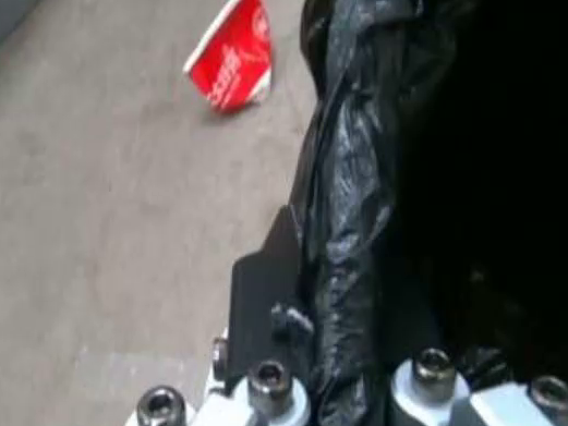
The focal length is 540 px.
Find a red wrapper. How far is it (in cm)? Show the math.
Pixel: (229, 64)
Endpoints: (208, 100), (267, 19)
Size in pixels = √((267 - 208)² + (100 - 19)²) = 100 px
Physical size ≈ 13.5 cm
Depth = focal length · physical size / size in pixels = 540 · 13.5 / 100 = 72.9 cm
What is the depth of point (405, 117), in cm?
12.1
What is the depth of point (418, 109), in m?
0.125
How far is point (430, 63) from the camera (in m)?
0.126
